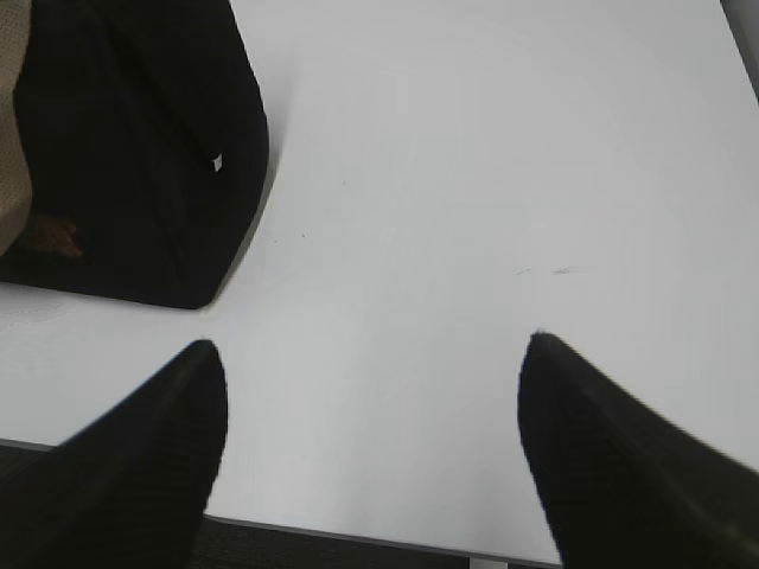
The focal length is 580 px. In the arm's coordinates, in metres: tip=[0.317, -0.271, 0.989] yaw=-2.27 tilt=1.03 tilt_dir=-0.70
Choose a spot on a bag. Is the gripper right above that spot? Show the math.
Bag: pixel (140, 115)
Going straight down, the gripper lands at: (372, 553)
Offset right in the picture ~ -0.110 m
Offset up in the picture ~ 0.173 m
Picture right, in the arm's axes = (cos(yaw), sin(yaw)) = (cos(-2.27), sin(-2.27)) = (-0.644, -0.765)
Picture up, in the arm's axes = (-sin(yaw), cos(yaw)) = (0.765, -0.644)
Move = offset right * picture right + offset up * picture up = -0.110 * (-0.644, -0.765) + 0.173 * (0.765, -0.644) = (0.203, -0.027) m
Target = tip + move = (0.317, -0.271) + (0.203, -0.027) = (0.520, -0.298) m
Length of the move = sqrt(0.203**2 + (-0.027)**2) = 0.205 m
Lined up (within 0.02 m)? 0.205 >= 0.02, so no
